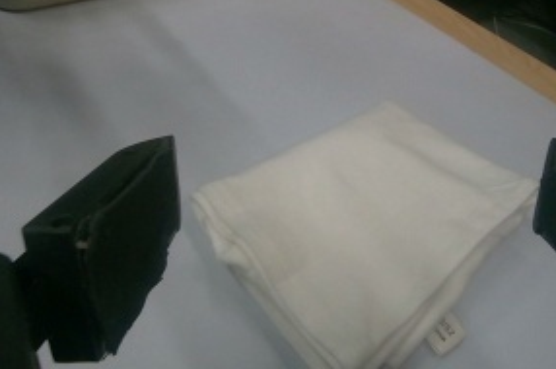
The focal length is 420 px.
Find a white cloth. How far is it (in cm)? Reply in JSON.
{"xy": [356, 228], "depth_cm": 23.9}
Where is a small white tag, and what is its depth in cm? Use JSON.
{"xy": [448, 335], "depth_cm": 22.8}
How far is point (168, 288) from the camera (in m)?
0.229
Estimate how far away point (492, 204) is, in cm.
24.5
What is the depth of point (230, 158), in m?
0.300
